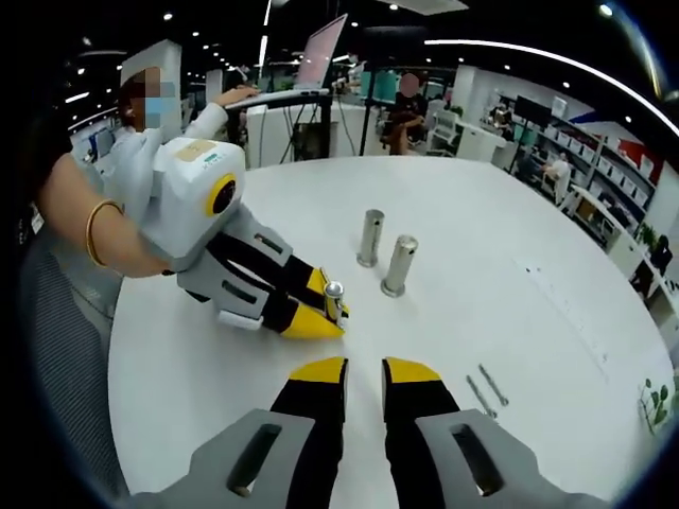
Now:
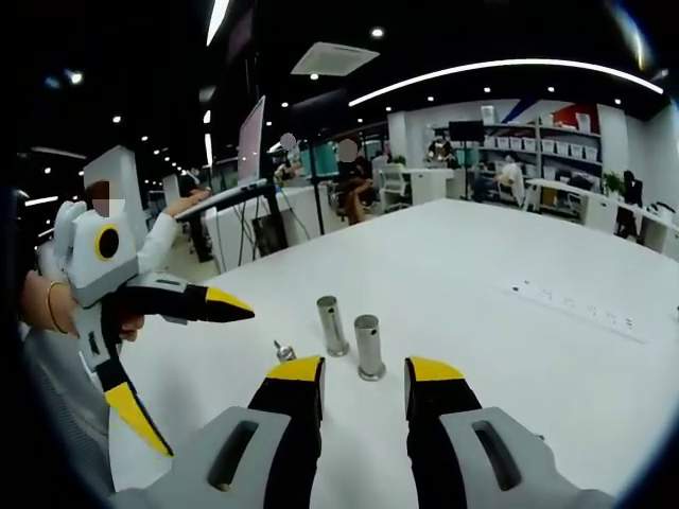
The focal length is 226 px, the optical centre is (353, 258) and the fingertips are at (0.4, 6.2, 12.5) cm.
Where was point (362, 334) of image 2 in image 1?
[401, 250]
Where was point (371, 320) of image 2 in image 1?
[412, 241]
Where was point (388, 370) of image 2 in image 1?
[407, 292]
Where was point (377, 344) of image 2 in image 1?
[407, 264]
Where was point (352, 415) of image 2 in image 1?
[368, 326]
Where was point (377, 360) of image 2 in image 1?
[401, 278]
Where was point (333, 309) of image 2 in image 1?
[379, 222]
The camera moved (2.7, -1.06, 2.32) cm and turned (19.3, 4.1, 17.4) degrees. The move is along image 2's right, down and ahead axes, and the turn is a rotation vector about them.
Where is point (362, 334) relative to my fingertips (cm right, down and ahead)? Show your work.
In image 1: (401, 250)
Lens distortion: small
With the camera's turn undone = (401, 250) rotated by (-19.3, -4.1, -17.4) degrees = (393, 314)
Parallax in x = 393 - 362 = 31 px
Pixels from centre = 393 - 353 = 40 px
Depth = (focal length × move right - pixels from centre × move ahead) / parallax = (226 × 2.7 - 40 × 2.32) / 31 = (610.2 - 92.8) / 31 = 517.4 / 31 = 16.7 cm
Right of the camera ≈ 0.7 cm
Down from the camera ≈ 5.8 cm
Offset = (right, down, depth) - fingertips = (0.7, 5.8, 16.7) - (0.4, 6.2, 12.5) = (0.3, -0.4, 4.2) cm
Is that point where the fingertips would close? no
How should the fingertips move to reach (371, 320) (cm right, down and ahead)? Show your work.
In image 1: (412, 241)
Lens distortion: small
With the camera's turn undone = (412, 241) rotated by (-19.3, -4.1, -17.4) degrees = (400, 302)
Parallax in x = 400 - 371 = 29 px
Pixels from centre = 400 - 353 = 47 px
Depth = (focal length × move right - pixels from centre × move ahead) / parallax = (226 × 2.7 - 47 × 2.32) / 29 = (610.2 - 109.04) / 29 = 501.16 / 29 = 17.3 cm
Right of the camera ≈ 1.4 cm
Down from the camera ≈ 4.9 cm
Offset = (right, down, depth) - fingertips = (1.4, 4.9, 17.3) - (0.4, 6.2, 12.5) = (1.0, -1.3, 4.8) cm
Is that point where the fingertips would close? no
